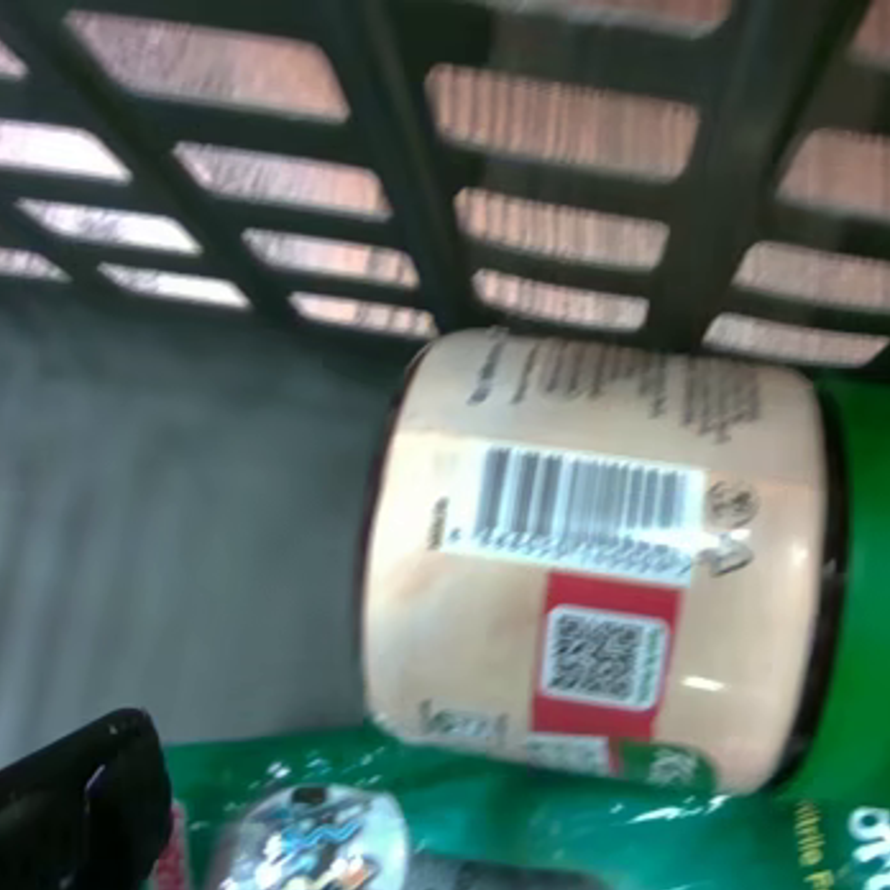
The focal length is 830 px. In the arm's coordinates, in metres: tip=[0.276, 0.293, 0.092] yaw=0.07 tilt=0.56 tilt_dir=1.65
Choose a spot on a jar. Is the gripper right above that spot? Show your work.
Jar: at (569, 553)
Spot straight below the gripper: (564, 732)
Offset right in the image ≈ 0.001 m
Offset up in the image ≈ 0.023 m
Image right, in the arm's axes = (cos(yaw), sin(yaw)) = (cos(0.07), sin(0.07)) = (0.998, 0.070)
Image up, in the arm's axes = (-sin(yaw), cos(yaw)) = (-0.070, 0.998)
Move = offset right * image right + offset up * image up = 0.001 * (0.998, 0.070) + 0.023 * (-0.070, 0.998) = (-0.001, 0.023) m
Goal = tip + move = (0.276, 0.293) + (-0.001, 0.023) = (0.275, 0.316) m
Distance to move = sqrt((-0.001)^2 + 0.023^2) = 0.023 m
Lined up (within 0.02 m)? 0.023 >= 0.02, so no
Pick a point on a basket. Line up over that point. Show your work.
Basket: at (594, 129)
Spot straight below the gripper: (564, 732)
Offset right in the image ≈ 0.003 m
Offset up in the image ≈ 0.065 m
Image right, in the arm's axes = (cos(yaw), sin(yaw)) = (cos(0.07), sin(0.07)) = (0.998, 0.070)
Image up, in the arm's axes = (-sin(yaw), cos(yaw)) = (-0.070, 0.998)
Move = offset right * image right + offset up * image up = 0.003 * (0.998, 0.070) + 0.065 * (-0.070, 0.998) = (-0.002, 0.065) m
Goal = tip + move = (0.276, 0.293) + (-0.002, 0.065) = (0.274, 0.358) m
Distance to move = sqrt((-0.002)^2 + 0.065^2) = 0.065 m
Lined up before the move (within 0.02 m)? 0.065 >= 0.02, so no
